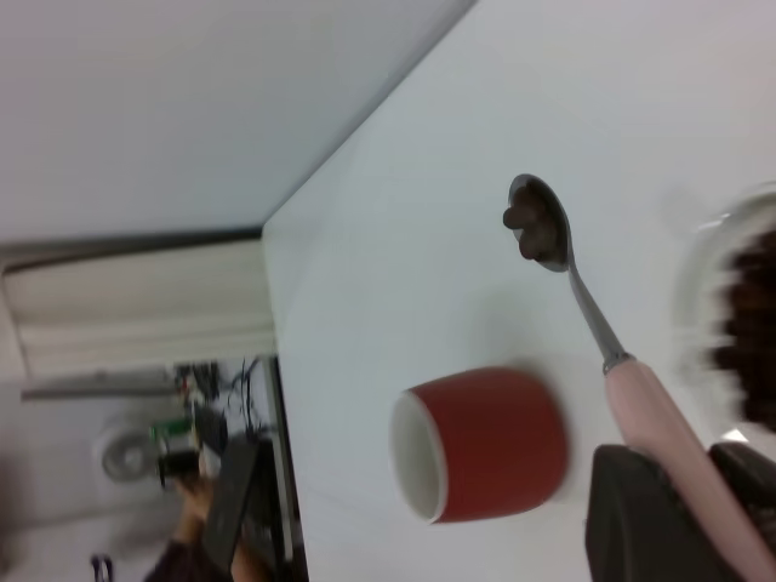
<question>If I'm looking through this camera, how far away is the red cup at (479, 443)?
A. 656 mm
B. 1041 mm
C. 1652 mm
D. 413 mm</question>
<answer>D.</answer>
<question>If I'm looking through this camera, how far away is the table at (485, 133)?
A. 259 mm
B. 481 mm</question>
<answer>B.</answer>
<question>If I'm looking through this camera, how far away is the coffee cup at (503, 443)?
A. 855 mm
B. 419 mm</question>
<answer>B.</answer>
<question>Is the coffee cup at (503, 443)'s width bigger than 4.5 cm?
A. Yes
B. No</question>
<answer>A.</answer>
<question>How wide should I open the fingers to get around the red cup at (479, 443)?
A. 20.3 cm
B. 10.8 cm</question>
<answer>B.</answer>
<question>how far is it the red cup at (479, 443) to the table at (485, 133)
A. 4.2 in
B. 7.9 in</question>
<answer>B.</answer>
